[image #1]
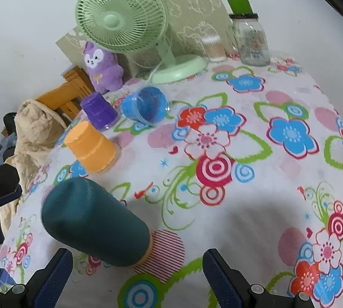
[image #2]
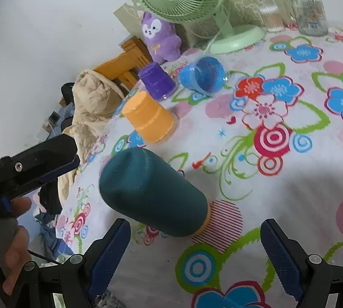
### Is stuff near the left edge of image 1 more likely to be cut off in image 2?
No

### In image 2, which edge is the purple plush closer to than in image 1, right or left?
Right

